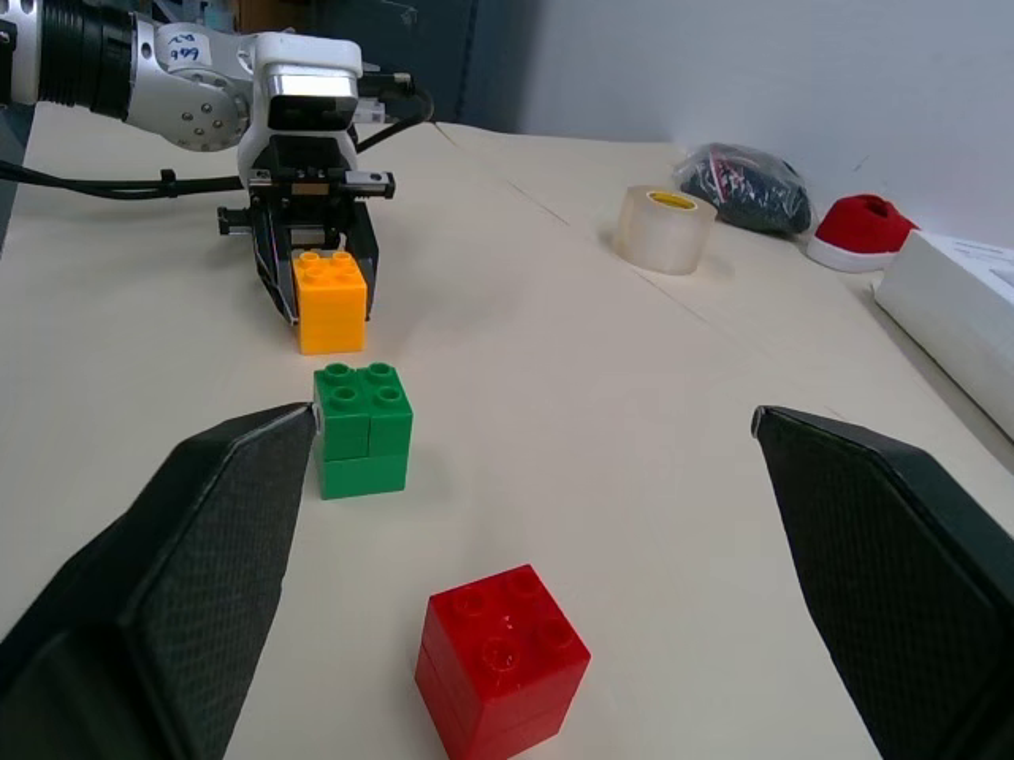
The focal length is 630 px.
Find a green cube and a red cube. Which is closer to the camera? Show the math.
Green cube: at (382, 387), depth ≈ 22.4 cm
Red cube: at (501, 665), depth ≈ 14.4 cm
Depths: 14.4 < 22.4
Answer: red cube
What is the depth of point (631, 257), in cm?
49.2
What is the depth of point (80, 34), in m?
0.30
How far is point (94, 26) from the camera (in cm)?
30.7
